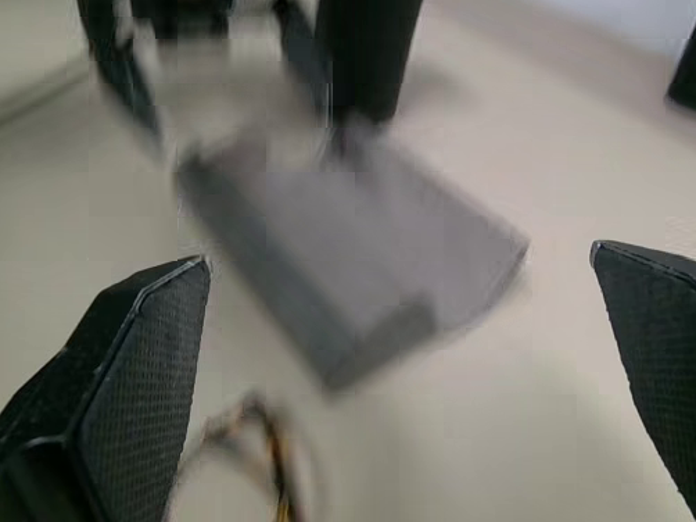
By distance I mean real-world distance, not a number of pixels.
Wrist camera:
The distance separating point [637, 354] and point [117, 389] is roughly 7.7cm.
From where the picture was taken, point [254, 457] is about 20.1cm away.
Out of point [237, 428] and point [142, 465], the one further from the camera is point [237, 428].
Measured from the camera, the closer of point [117, 389] and point [637, 354] is point [117, 389].
Measured point to point, point [298, 35] and point [423, 331] are 17.9cm apart.
From the viewpoint of this photo, point [423, 331] is 25.6cm away.
The z-distance from the camera to point [298, 35] is 30.5cm.
